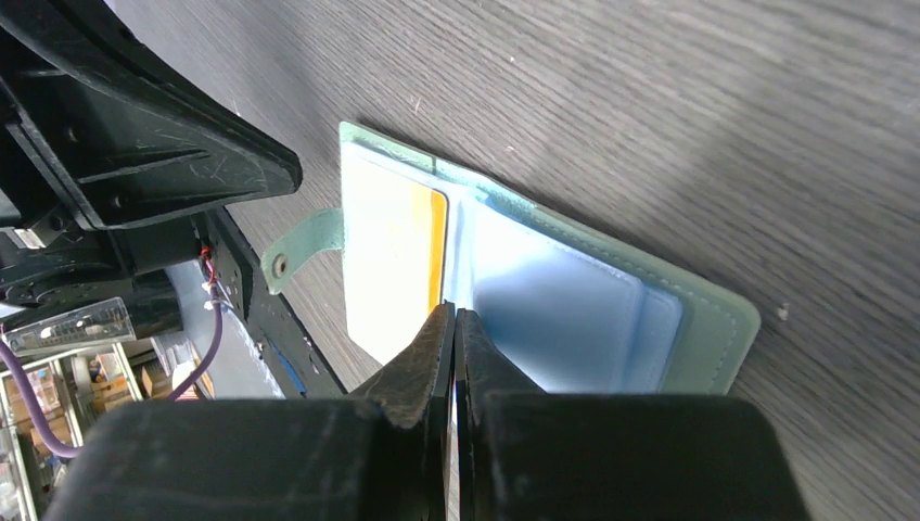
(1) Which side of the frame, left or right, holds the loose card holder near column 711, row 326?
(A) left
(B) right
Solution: B
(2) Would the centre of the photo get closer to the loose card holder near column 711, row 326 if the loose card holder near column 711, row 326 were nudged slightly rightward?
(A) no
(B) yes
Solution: A
